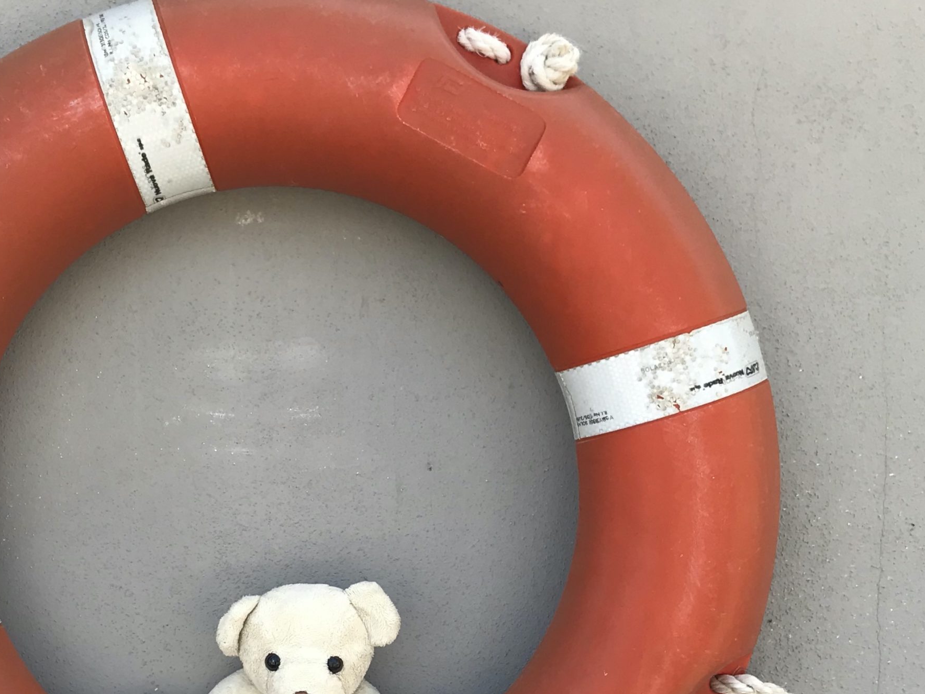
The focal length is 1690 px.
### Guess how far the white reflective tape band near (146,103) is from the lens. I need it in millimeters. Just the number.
1244

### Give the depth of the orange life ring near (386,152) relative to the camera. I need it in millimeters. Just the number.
1256

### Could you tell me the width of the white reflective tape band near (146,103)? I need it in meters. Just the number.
0.054

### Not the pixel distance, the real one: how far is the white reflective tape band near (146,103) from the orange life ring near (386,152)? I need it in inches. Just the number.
7.1

